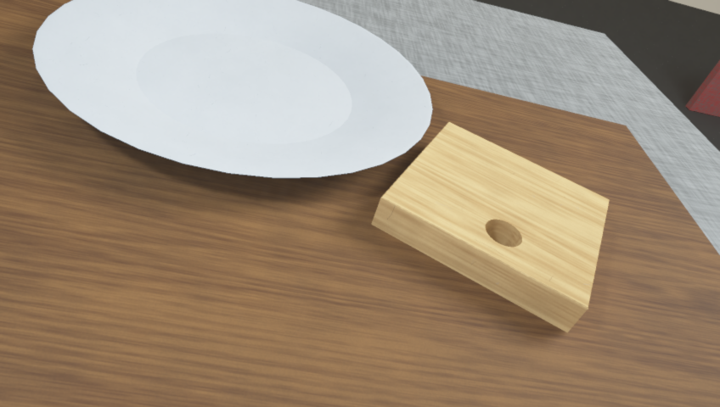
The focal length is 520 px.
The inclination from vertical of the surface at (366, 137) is 69°.
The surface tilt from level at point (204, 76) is 0°.
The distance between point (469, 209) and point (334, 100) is 140 mm.
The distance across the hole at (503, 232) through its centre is 21 mm.
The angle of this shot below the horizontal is 39°.
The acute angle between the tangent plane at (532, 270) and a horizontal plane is 0°.
